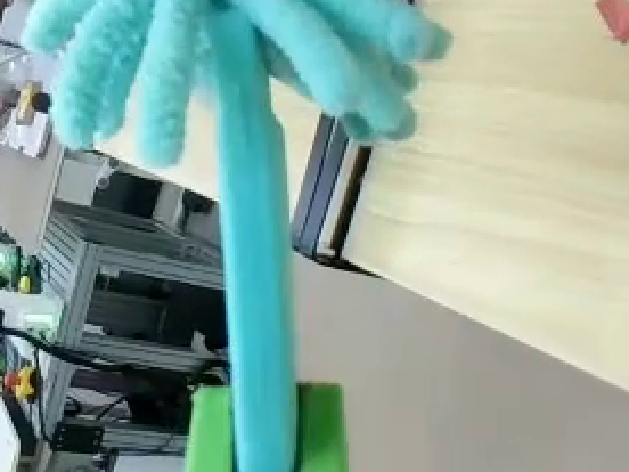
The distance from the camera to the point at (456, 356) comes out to 0.77 metres.
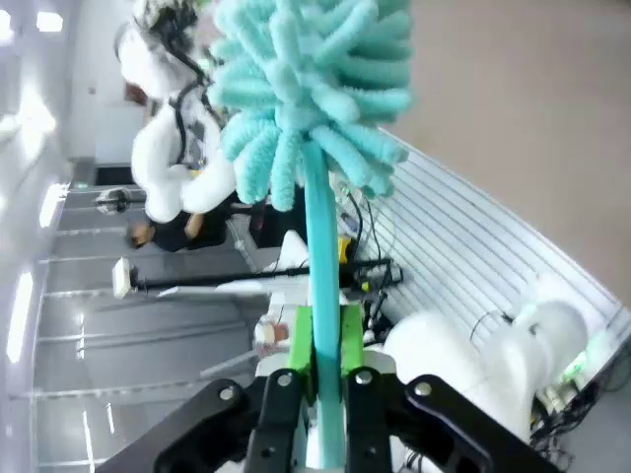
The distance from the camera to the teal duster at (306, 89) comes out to 0.10 metres.
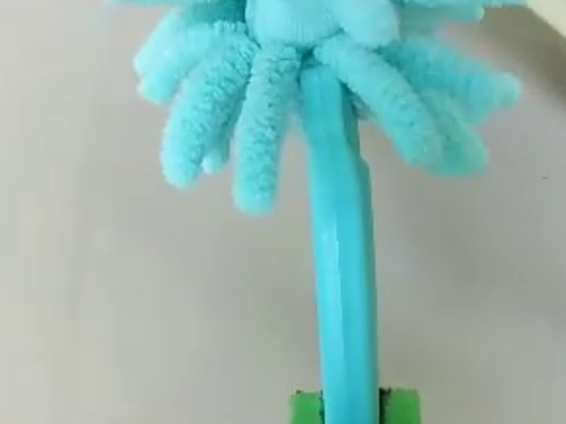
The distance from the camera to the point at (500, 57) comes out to 0.32 metres.
